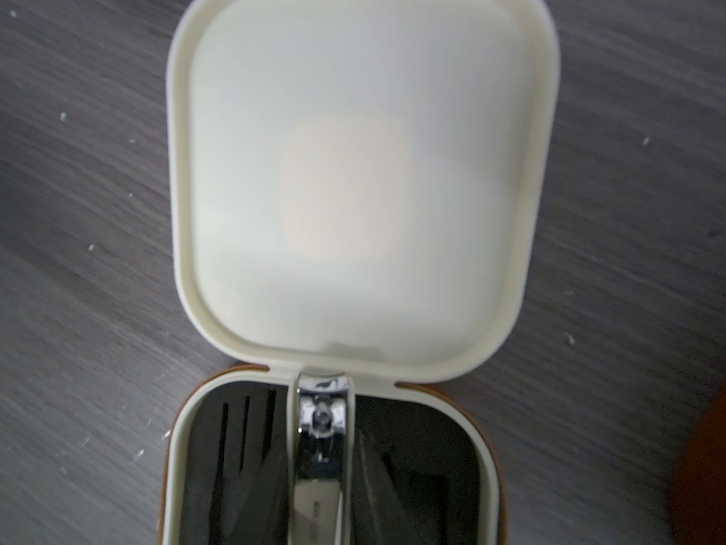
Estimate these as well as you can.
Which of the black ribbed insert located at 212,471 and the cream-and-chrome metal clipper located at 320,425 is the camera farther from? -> The black ribbed insert is deeper.
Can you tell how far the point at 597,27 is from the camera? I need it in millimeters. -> The depth is 120mm.
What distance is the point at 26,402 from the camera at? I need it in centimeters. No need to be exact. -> 12cm.
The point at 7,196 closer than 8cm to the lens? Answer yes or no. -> no
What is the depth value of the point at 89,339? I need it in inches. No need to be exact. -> The point at 89,339 sits about 5in away.
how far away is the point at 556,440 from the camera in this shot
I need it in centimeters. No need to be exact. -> The depth is 11cm.
